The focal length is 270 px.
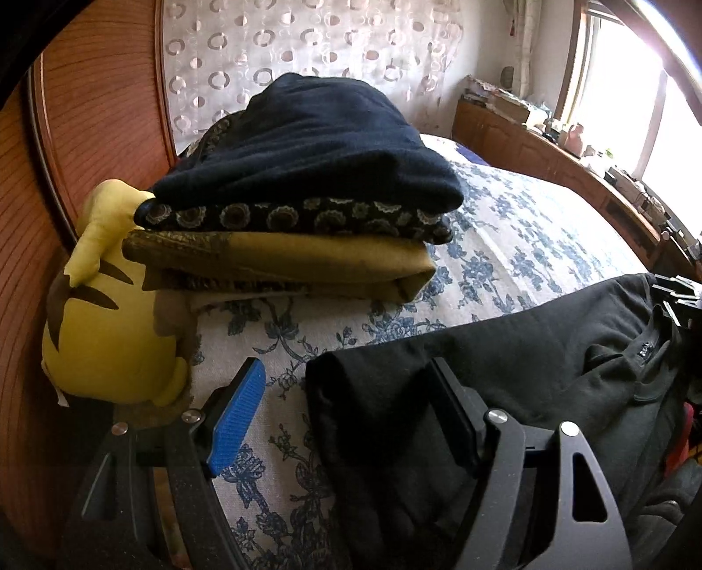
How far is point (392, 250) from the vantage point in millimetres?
136

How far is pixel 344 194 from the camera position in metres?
0.123

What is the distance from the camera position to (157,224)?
0.349 feet

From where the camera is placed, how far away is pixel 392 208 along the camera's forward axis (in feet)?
0.414

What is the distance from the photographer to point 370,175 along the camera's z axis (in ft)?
0.395

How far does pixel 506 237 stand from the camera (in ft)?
0.732

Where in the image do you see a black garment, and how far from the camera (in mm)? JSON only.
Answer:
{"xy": [548, 364], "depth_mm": 123}

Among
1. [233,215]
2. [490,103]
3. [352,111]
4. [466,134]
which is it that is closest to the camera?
[233,215]

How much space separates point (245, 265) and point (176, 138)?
208.8 centimetres

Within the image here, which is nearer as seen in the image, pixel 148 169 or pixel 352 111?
pixel 352 111

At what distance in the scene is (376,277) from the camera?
13.7cm

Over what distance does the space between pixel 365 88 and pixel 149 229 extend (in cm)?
23.7

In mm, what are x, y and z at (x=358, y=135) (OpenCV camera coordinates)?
(8, -94, 141)

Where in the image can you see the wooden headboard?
(88, 131)

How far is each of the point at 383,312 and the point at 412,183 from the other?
7.1cm

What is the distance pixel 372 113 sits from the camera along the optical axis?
17.5 cm

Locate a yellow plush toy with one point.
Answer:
(105, 316)

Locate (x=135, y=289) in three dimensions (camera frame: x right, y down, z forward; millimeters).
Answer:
(-265, -7, 268)

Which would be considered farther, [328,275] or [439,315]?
[439,315]

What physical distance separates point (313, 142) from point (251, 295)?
90mm
